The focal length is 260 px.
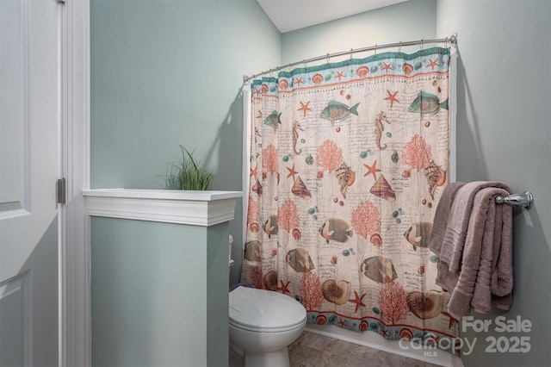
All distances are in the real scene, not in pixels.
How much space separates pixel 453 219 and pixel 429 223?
22.3 inches

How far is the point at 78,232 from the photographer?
3.24ft

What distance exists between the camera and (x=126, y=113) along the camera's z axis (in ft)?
3.96

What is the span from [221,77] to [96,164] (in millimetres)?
1124

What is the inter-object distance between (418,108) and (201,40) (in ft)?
4.76

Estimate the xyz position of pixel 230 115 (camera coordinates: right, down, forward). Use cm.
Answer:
(-35, -53, 200)

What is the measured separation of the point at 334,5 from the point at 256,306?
259 cm

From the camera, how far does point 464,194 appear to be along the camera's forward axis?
1024 millimetres

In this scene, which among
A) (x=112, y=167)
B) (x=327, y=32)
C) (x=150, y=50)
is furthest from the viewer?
(x=327, y=32)

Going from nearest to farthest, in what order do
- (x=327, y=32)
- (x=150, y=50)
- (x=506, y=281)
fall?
(x=506, y=281)
(x=150, y=50)
(x=327, y=32)

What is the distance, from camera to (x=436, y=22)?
2.20m

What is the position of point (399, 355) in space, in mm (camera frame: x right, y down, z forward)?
(818, 1137, 1708)

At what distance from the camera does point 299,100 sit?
1.89 m

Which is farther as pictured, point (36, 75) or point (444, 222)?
point (444, 222)

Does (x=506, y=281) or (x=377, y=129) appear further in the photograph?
(x=377, y=129)

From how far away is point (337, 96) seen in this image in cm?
177

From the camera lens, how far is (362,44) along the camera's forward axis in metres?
2.50

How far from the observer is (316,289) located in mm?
1866

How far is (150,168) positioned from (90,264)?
1.69ft

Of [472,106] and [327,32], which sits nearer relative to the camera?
[472,106]

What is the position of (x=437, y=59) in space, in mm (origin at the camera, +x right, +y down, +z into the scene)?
(986, -756, 1567)

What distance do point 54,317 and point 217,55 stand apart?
1.70 meters

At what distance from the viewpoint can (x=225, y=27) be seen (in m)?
1.91
